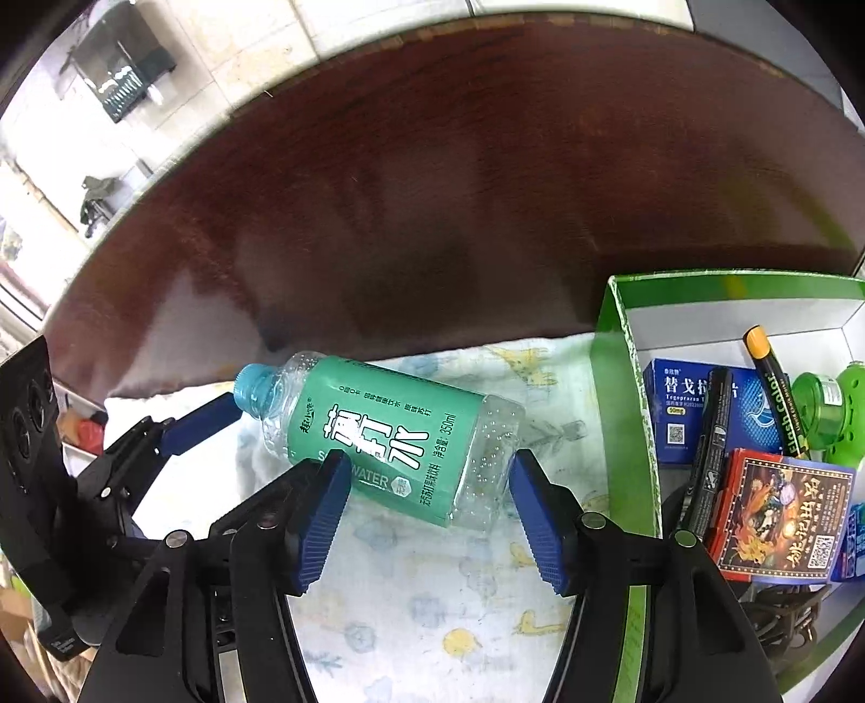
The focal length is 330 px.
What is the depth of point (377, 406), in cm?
11.7
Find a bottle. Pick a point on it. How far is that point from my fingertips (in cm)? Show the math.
Where the fingertips would meet: pixel (433, 461), depth ≈ 12.9 cm
Bottle: pixel (389, 438), depth ≈ 11.3 cm
Ahead = object depth - fingertip depth = 11.3 - 12.9 = -1.6 cm
Right of the fingertips ≈ -1.5 cm
Down from the fingertips ≈ -1.3 cm
Total distance = √(ahead² + right² + down²) = √((-1.6)² + (-1.5)² + (-1.3)²) = 2.5 cm
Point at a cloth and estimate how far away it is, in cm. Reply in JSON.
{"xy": [432, 595], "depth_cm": 14.2}
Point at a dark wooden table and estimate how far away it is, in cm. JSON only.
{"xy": [459, 206], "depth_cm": 9.9}
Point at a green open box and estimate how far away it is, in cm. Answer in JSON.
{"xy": [621, 379], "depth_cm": 11.3}
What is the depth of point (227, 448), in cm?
21.5
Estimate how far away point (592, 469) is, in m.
0.148
